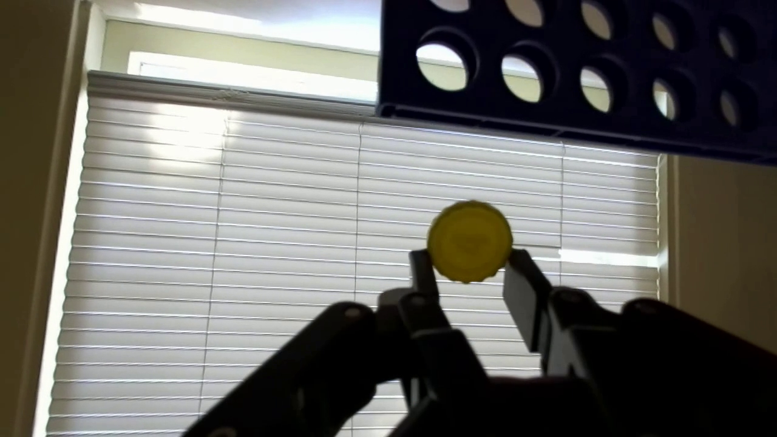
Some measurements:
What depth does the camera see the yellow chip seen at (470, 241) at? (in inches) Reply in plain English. The yellow chip seen at (470, 241) sits 6.2 inches from the camera.
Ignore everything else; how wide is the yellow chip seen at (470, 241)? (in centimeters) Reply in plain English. The span of the yellow chip seen at (470, 241) from edge to edge is 3.0 centimeters.
